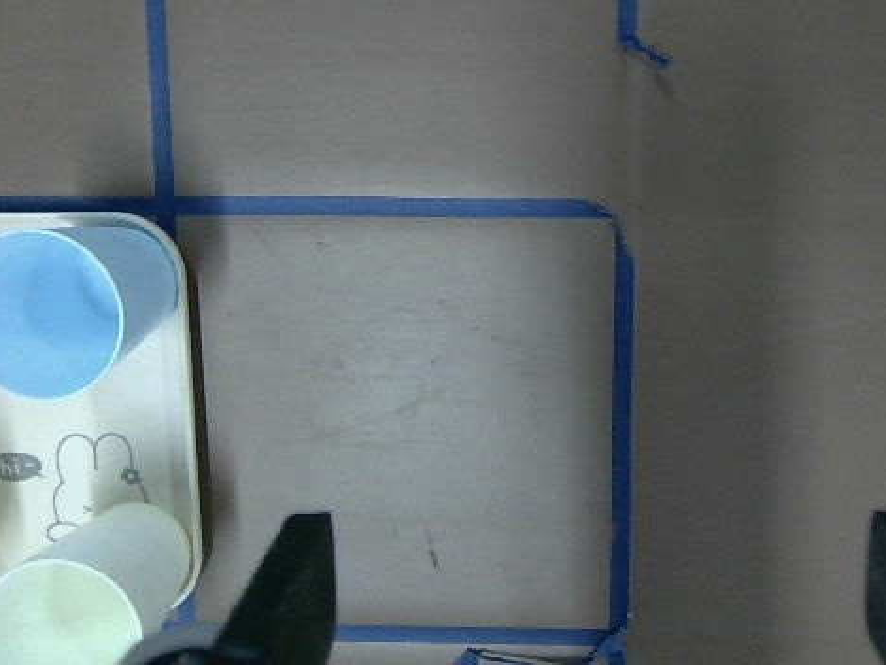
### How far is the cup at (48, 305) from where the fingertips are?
It measures 38 centimeters.

